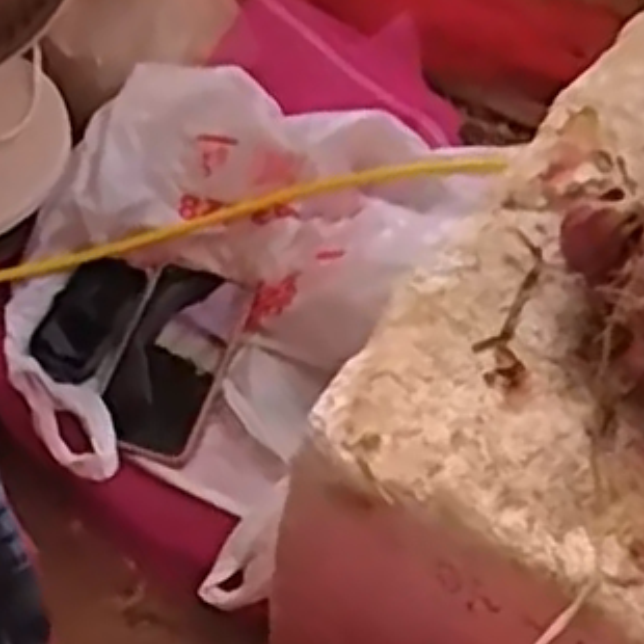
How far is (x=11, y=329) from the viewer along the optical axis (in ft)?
2.871

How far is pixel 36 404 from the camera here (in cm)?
86.4

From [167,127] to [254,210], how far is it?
9.2 cm

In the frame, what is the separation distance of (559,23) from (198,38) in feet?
1.298

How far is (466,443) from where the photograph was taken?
1.901 feet

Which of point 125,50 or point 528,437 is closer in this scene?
point 528,437

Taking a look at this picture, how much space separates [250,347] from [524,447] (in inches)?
15.14

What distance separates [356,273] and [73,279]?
217 mm

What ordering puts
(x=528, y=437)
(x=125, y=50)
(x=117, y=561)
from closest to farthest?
(x=528, y=437) < (x=117, y=561) < (x=125, y=50)

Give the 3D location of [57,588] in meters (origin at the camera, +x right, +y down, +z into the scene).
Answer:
(-0.186, 0.188, 0.853)

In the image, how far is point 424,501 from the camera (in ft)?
1.875

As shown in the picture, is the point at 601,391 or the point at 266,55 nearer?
the point at 601,391

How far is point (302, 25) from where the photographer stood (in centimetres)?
99.8

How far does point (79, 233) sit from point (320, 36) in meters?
0.256

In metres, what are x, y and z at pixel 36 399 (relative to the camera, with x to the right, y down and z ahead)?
(-0.202, 0.055, 0.865)

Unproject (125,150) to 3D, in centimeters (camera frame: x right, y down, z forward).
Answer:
(-14.9, -13.0, 94.1)

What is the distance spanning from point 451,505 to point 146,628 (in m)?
0.351

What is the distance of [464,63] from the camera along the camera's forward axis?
4.150 feet

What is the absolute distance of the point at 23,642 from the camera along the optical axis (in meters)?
0.453

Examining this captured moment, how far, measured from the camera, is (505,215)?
666 millimetres

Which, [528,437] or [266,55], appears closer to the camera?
[528,437]

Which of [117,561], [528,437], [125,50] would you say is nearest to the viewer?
[528,437]

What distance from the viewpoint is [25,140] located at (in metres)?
0.918
